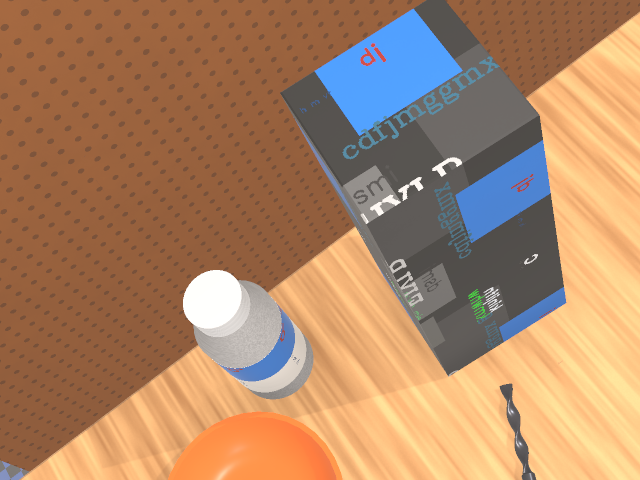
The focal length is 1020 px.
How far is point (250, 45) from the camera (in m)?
0.876
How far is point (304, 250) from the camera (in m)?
1.185
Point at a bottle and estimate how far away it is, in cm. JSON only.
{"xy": [248, 334], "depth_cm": 49.9}
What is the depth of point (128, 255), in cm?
99.6
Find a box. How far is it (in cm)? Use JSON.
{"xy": [439, 178], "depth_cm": 37.3}
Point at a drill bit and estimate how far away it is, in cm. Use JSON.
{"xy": [515, 426], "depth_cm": 52.4}
